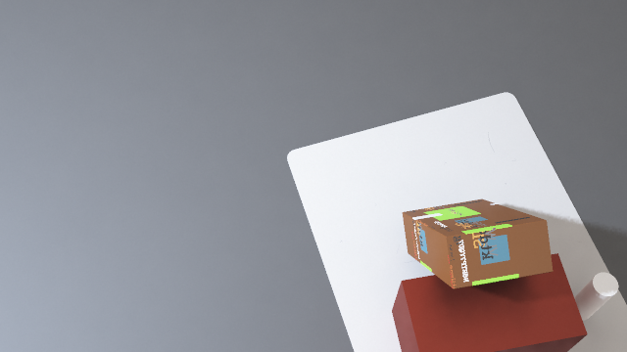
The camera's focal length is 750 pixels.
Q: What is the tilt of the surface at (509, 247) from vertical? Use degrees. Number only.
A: 57
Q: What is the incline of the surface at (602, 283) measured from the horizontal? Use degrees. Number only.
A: 0
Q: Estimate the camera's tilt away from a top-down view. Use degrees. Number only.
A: 28
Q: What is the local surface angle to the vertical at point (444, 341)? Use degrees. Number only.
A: 90
